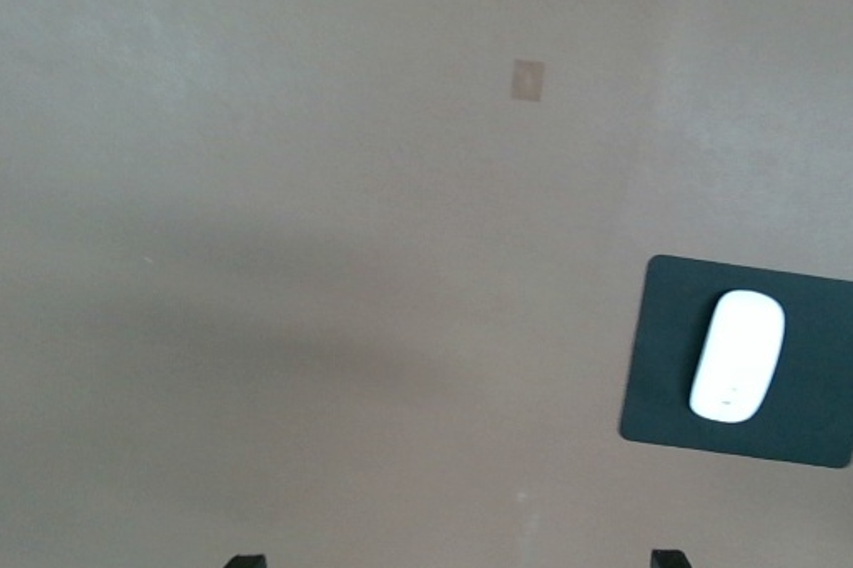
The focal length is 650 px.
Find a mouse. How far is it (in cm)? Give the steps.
Location: (743, 338)
Endpoints: (720, 421), (759, 291)
Span in pixels = √((759 - 720)² + (421 - 291)²) = 136 px
Physical span ≈ 11.1 cm
Distance from the camera = focal length × physical span / span in pixels = 650 × 11.1 / 136 = 53.1 cm
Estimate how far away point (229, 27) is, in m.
0.50
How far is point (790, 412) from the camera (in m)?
0.55
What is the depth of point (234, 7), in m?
0.50
